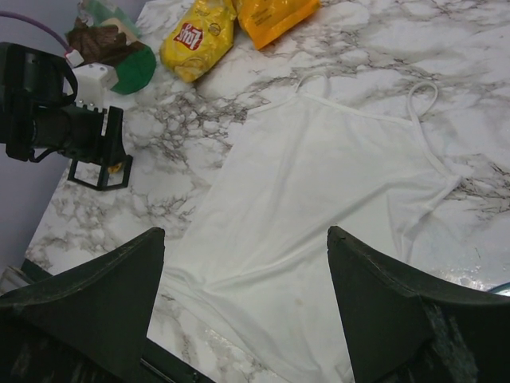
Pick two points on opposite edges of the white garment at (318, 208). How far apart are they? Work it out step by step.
True span ~ 36.3 cm
Opposite edges: (242, 348), (370, 115)
Span in the image = sqrt((370 - 242)**2 + (348 - 115)**2) = 266 px
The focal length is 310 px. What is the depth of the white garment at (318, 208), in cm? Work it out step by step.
Depth = focal length * true span / span in the image = 310 * 36.3 / 266 = 42.3 cm
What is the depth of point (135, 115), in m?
0.682
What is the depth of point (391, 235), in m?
0.377
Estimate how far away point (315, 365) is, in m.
0.367
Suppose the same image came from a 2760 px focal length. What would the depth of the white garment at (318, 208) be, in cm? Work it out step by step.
Depth = focal length * true span / span in the image = 2760 * 36.3 / 266 = 376.6 cm
